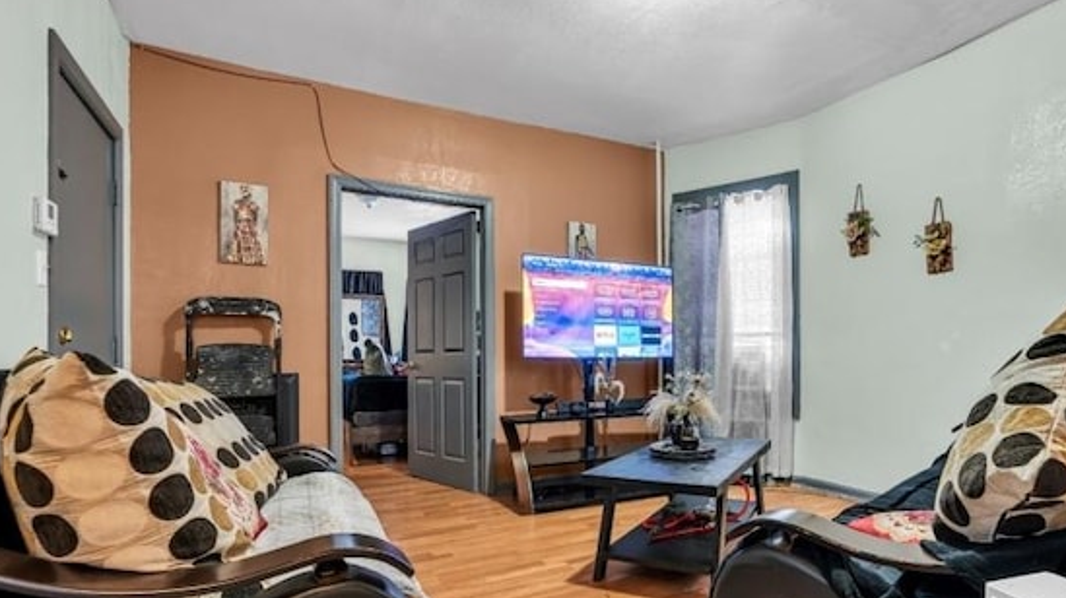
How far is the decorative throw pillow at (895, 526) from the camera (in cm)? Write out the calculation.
Endpoints: (847, 525), (932, 526)
Physical size ≈ 24.0 cm
Size in the image = √((932 − 847)² + (526 − 525)²) = 85 px
Focal length ≈ 600 px
Depth = focal length × physical size / size in the image = 600 × 24.0 / 85 = 169.4 cm
